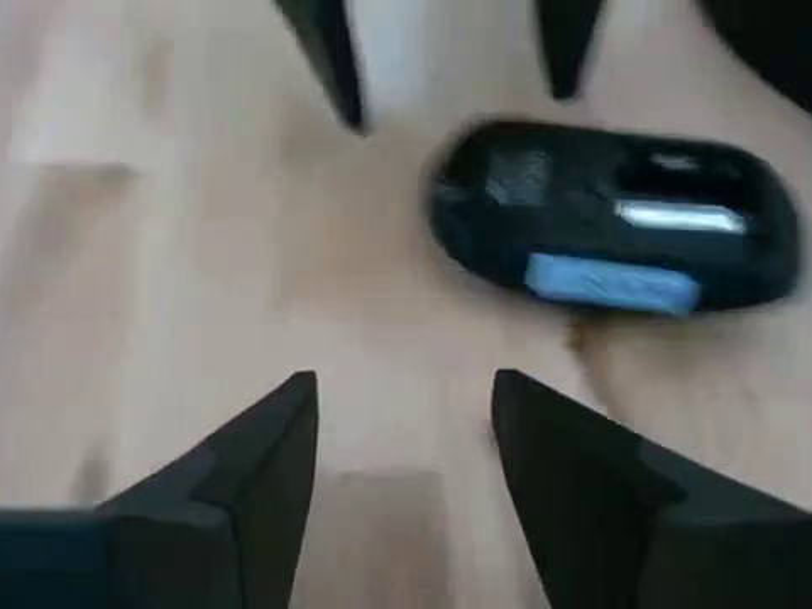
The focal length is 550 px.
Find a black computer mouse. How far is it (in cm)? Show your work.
Location: (598, 219)
Edge pixels: (428, 198), (800, 241)
Span in pixels = √((800 - 428)² + (241 - 198)²) = 374 px
Actual span ≈ 9.8 cm
Distance from the camera = focal length · actual span / span in pixels = 550 · 9.8 / 374 = 14.4 cm
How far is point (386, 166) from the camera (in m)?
0.17
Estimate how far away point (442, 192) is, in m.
0.15
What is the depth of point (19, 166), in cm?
16.4
